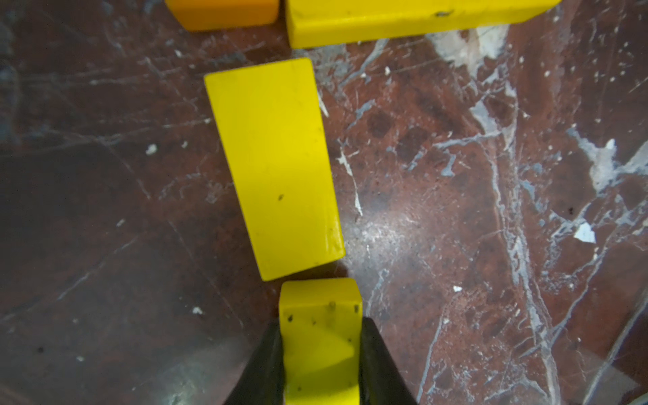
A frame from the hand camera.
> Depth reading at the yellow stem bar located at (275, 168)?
6.8 centimetres
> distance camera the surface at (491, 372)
13.1 centimetres
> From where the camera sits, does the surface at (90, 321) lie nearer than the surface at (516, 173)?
yes
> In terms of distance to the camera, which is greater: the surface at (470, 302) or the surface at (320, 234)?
the surface at (470, 302)
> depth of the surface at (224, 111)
6.2 centimetres
